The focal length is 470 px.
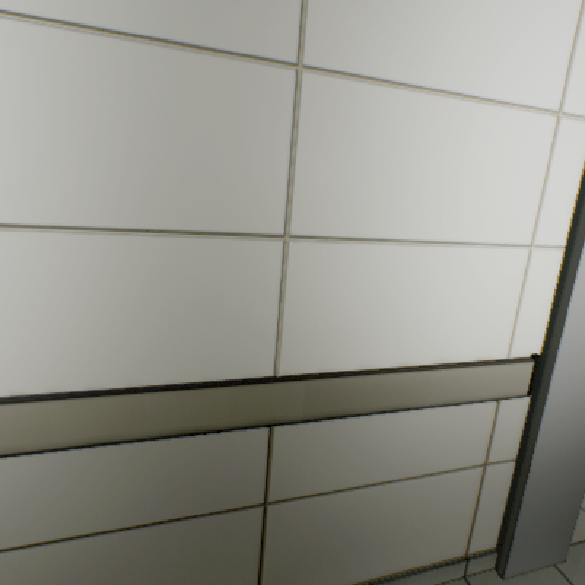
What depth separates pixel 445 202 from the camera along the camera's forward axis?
5.23 ft

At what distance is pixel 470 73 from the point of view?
1.48m

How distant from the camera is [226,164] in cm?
137

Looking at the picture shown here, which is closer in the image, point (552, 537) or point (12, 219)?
point (12, 219)

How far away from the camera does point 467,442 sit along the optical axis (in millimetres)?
1969

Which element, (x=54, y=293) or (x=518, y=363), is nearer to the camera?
(x=54, y=293)

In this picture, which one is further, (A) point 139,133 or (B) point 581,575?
(B) point 581,575

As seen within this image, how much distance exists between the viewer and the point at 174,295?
1445 millimetres

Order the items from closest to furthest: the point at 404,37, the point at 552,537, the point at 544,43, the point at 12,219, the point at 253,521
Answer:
the point at 12,219 < the point at 404,37 < the point at 544,43 < the point at 253,521 < the point at 552,537

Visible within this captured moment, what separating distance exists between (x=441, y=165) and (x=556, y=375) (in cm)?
105

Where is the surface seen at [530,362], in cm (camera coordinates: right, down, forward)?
(100, 29, 186)

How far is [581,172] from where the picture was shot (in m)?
1.71

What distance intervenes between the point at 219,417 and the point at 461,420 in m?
1.03

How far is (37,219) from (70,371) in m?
0.44

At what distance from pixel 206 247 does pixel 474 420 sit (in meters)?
1.35

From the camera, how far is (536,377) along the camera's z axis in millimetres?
1960

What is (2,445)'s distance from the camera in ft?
4.57

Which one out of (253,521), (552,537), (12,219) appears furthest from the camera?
(552,537)

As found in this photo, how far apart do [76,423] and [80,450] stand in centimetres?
13

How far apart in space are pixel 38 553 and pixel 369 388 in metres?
1.18

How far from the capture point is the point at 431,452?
75.8 inches

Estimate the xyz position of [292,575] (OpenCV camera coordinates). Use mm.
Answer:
(10, 1131, 1909)

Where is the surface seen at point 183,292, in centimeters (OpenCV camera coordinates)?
(-32, 0, 145)
